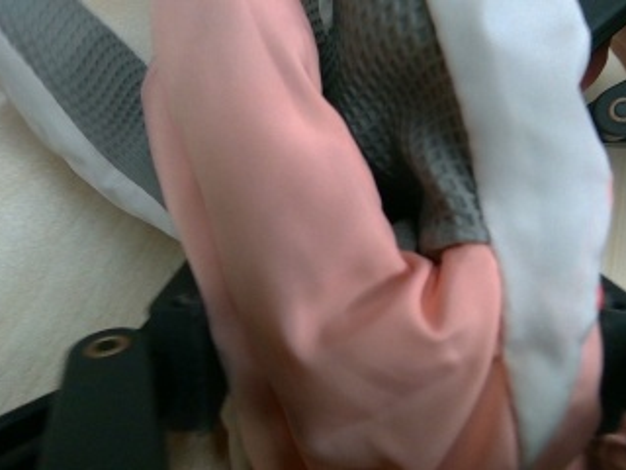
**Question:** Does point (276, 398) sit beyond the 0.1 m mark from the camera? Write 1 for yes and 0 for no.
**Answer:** 0

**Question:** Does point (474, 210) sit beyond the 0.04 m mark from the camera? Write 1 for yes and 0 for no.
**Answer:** 1

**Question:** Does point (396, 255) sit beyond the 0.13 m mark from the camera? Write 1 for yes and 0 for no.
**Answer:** 0

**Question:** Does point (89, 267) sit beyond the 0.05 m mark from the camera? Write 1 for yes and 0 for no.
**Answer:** 1

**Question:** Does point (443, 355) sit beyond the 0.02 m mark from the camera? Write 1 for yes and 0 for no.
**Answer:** 1

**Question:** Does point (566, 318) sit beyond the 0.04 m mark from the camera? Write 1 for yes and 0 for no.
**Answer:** 1

